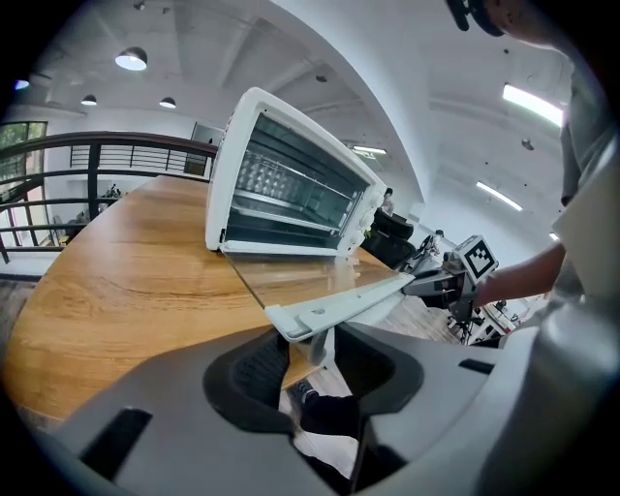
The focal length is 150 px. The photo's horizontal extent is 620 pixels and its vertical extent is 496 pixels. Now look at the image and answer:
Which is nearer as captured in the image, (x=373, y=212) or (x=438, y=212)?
(x=373, y=212)

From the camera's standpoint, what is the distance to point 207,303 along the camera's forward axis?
0.531 feet

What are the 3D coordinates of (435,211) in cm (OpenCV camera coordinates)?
(399.2, -121.8, 369.4)

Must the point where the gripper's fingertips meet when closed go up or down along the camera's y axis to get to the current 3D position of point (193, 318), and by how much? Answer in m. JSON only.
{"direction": "down", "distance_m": 0.026}

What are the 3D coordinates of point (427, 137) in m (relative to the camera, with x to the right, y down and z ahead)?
(2.542, -2.424, 2.138)

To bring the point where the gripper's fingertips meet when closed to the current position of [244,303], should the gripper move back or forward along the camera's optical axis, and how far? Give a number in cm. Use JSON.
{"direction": "forward", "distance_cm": 7.9}

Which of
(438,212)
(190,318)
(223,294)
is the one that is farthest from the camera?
(438,212)

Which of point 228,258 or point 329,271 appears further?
point 329,271

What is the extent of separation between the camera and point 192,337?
11.8 centimetres

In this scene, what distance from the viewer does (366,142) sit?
3.88 meters

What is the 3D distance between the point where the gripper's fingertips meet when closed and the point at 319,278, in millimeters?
214

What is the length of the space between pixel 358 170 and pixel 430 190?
5.27 meters

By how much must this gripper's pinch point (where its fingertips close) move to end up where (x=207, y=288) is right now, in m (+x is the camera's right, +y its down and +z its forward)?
(-0.151, 0.001, 0.071)

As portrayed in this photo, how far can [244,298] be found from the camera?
0.644ft

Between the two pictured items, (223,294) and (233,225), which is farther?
(233,225)

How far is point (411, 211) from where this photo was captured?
421.5cm

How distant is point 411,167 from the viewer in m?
2.31

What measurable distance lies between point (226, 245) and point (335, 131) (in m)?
5.61

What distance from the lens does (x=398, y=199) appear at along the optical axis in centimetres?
448.3

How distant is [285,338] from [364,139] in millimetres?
5374

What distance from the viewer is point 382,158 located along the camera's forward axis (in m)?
4.18

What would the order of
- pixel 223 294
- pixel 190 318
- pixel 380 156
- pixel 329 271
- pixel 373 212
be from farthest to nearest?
pixel 380 156 > pixel 373 212 > pixel 329 271 > pixel 223 294 > pixel 190 318

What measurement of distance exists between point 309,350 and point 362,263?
502 millimetres

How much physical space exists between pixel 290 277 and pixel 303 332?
0.668 ft

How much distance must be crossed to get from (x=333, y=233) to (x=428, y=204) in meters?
5.24

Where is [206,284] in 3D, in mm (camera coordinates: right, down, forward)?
(-148, 50, 186)

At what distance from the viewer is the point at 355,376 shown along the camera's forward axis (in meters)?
0.07
